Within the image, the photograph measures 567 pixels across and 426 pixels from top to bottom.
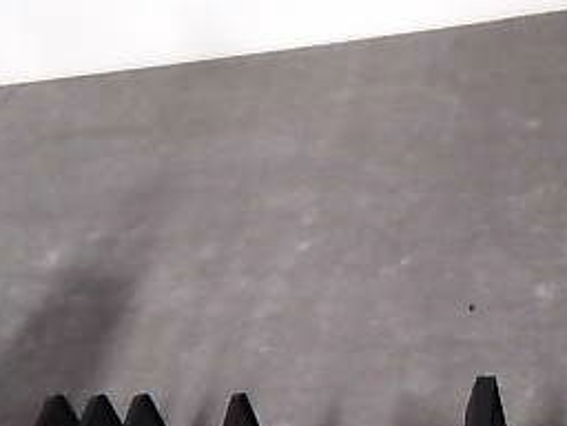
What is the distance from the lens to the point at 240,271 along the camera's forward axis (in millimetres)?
620

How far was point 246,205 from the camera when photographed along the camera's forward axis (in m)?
0.669

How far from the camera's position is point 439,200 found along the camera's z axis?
2.029 feet

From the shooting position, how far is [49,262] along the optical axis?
67.9 centimetres

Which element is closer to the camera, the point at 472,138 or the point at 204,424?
the point at 204,424

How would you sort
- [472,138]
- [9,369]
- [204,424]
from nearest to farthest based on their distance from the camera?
[204,424] < [9,369] < [472,138]

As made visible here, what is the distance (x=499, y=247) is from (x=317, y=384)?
5.28 inches

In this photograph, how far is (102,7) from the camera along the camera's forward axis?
2.714 ft

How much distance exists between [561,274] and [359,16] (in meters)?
0.315

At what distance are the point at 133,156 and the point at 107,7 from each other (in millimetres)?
146

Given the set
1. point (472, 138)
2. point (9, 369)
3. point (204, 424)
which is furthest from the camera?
point (472, 138)

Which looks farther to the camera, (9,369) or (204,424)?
(9,369)

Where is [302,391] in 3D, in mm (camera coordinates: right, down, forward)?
(10, 96, 532)

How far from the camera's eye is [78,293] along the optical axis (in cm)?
64.6

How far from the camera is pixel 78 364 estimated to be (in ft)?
1.956

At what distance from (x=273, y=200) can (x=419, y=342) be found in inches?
6.80

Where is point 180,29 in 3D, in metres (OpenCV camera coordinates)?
(-0.083, -0.146, 0.826)

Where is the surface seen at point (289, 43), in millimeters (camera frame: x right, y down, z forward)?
(5, -134, 812)

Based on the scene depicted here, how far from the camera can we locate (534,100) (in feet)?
2.189

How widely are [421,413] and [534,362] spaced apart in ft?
0.208

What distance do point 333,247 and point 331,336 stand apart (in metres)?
0.073

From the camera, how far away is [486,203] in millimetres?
605
